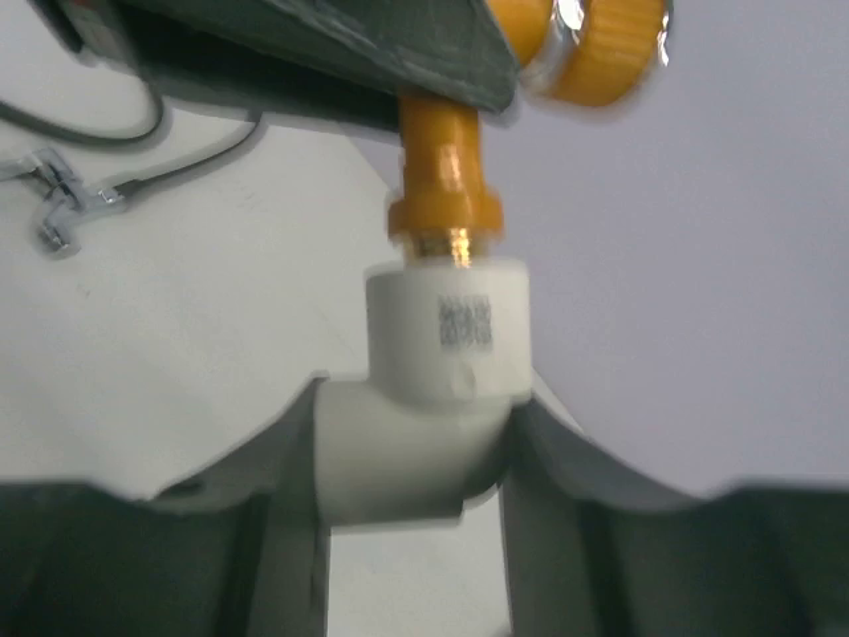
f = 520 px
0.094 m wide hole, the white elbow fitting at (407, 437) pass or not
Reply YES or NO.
YES
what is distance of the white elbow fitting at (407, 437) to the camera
approx. 0.113 m
